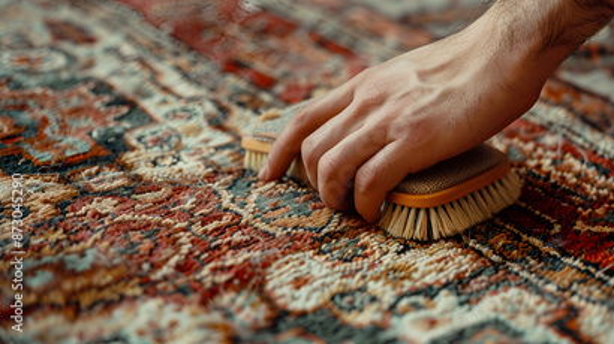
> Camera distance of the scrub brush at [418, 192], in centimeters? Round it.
Estimated at 41 centimeters.
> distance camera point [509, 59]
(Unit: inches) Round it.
Maybe 17 inches.
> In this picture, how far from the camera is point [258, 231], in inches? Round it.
17 inches from the camera.
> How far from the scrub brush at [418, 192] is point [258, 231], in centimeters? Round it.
I get 9 centimeters.
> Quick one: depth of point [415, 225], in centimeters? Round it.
Roughly 42 centimeters from the viewpoint.
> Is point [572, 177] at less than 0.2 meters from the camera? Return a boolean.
false
